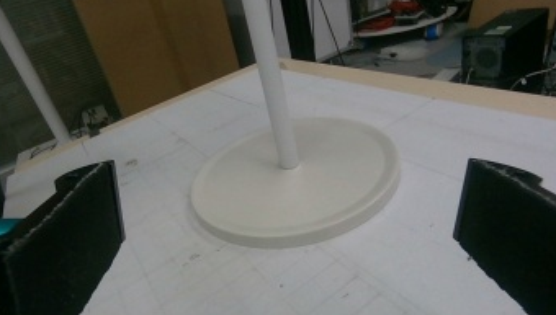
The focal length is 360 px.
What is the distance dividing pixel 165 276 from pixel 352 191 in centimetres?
16.7

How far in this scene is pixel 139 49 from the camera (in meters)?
2.052

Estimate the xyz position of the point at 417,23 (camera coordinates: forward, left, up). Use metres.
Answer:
(2.995, -1.133, 1.095)

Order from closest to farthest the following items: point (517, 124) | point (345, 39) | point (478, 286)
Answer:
point (478, 286) < point (517, 124) < point (345, 39)

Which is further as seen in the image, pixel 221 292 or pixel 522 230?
pixel 221 292

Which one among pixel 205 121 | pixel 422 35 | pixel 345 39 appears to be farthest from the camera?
pixel 422 35

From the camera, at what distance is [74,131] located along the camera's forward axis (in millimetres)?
2634

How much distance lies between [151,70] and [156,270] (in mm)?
2057

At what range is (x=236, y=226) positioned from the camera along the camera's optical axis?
0.295 meters

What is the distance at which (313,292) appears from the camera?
0.779ft

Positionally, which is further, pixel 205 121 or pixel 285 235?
pixel 205 121

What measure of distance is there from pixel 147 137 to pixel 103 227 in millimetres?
493

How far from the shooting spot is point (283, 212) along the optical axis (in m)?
0.297

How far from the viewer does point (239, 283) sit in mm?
256

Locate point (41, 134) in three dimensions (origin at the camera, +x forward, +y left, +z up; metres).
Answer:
(2.578, 1.811, 0.176)

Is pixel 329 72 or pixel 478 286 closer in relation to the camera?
pixel 478 286

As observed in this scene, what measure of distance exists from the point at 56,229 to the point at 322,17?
8.534 feet

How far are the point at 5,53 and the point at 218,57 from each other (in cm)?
147.8

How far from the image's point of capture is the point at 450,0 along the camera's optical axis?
10.717ft

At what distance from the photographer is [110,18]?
1.930m

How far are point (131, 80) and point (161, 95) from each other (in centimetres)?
19.6

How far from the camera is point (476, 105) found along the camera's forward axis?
1.377 ft

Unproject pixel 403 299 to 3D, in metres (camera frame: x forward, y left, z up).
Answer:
(0.221, -0.075, -0.087)
